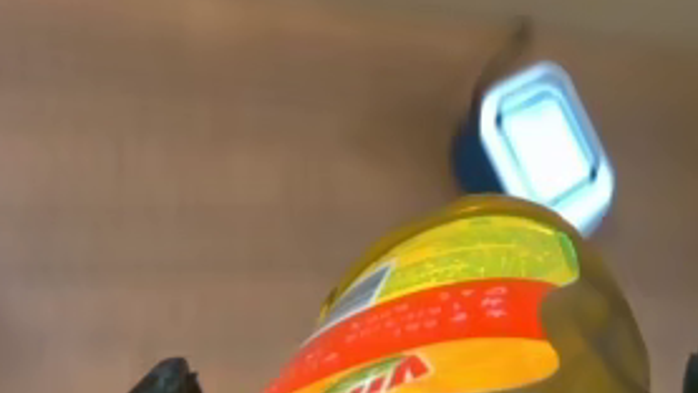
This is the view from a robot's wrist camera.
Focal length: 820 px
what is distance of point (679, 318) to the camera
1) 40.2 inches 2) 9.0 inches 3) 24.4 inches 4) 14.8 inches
3
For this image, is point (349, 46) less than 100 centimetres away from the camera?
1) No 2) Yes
2
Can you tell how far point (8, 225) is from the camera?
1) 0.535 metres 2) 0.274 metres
1
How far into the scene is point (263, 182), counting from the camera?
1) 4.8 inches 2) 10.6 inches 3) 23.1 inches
3
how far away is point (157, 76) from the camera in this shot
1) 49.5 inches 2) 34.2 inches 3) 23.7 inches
3
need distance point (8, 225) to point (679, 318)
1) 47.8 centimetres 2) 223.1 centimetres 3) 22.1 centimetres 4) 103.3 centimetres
1
